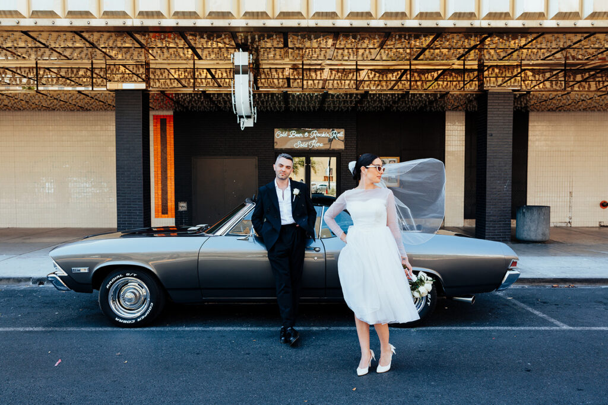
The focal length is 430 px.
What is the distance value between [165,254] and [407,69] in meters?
7.72

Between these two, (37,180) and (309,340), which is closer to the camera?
(309,340)

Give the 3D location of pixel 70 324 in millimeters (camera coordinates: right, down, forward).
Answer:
(-2633, 1382, 4871)

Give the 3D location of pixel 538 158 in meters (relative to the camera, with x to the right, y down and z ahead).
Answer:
(7.66, -1.45, 14.05)

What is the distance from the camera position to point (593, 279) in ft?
22.7

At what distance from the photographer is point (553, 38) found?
8.19m

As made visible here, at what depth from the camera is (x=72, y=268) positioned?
15.3 ft

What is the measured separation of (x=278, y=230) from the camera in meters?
4.23

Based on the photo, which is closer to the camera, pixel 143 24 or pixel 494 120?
pixel 143 24

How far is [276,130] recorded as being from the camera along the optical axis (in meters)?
13.4

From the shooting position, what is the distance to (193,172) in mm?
13477

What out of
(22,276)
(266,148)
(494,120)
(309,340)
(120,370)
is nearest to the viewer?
(120,370)

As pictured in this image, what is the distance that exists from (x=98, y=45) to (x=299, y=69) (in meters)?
4.48

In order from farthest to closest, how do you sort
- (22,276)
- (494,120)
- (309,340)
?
(494,120) > (22,276) > (309,340)

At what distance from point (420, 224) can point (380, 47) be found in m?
5.39

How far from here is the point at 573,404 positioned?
3.06 metres

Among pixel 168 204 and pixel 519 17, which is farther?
pixel 168 204

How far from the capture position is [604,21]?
7.33 meters

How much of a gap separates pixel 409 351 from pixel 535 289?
3.56 metres

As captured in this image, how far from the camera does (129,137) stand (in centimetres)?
1016

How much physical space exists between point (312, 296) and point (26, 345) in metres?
2.87

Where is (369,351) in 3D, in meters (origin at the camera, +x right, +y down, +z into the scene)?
(0.54, 1.24, 3.57)

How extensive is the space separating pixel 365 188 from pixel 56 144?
13.5 m
